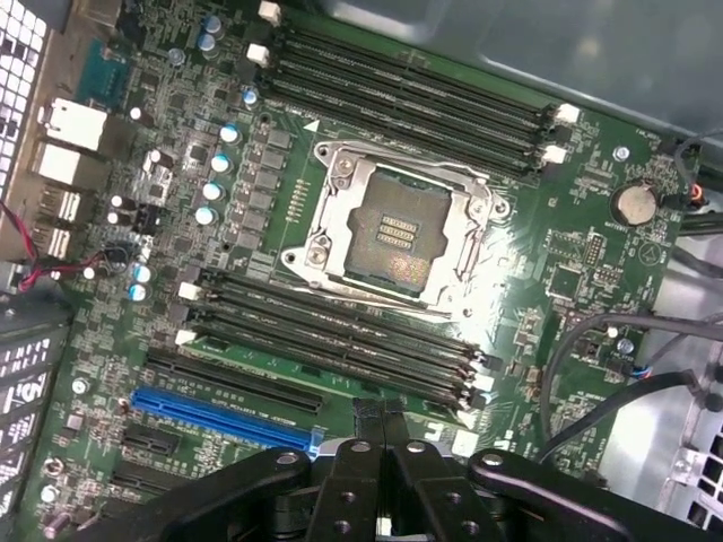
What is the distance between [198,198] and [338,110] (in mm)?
83

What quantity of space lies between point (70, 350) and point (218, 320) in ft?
0.260

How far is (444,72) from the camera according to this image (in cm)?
22.4

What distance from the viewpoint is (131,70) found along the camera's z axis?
21.9 cm

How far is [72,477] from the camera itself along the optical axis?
0.228 m

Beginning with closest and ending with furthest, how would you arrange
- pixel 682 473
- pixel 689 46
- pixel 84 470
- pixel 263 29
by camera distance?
pixel 689 46 → pixel 263 29 → pixel 84 470 → pixel 682 473

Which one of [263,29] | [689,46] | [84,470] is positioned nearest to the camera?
[689,46]

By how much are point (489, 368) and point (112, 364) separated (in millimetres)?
190

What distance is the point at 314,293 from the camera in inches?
8.77

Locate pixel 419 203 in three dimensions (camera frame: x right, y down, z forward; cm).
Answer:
(3.0, -3.7, 22.6)

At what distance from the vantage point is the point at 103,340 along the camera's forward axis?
0.739 ft

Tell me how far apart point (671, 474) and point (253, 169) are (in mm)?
289

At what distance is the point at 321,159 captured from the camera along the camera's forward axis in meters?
0.224

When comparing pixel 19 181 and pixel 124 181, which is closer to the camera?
pixel 19 181

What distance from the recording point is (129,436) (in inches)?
8.63

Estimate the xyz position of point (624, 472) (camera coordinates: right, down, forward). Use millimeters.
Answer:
(153, 114, 255)

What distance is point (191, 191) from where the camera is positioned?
0.223m

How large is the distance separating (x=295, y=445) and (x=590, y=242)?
0.610ft

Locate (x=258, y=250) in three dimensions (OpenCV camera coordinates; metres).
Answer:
(-0.052, -0.013, 0.226)

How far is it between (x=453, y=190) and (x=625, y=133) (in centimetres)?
9.9

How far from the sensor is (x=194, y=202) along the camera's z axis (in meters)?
0.223

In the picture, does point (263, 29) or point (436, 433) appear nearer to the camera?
point (263, 29)
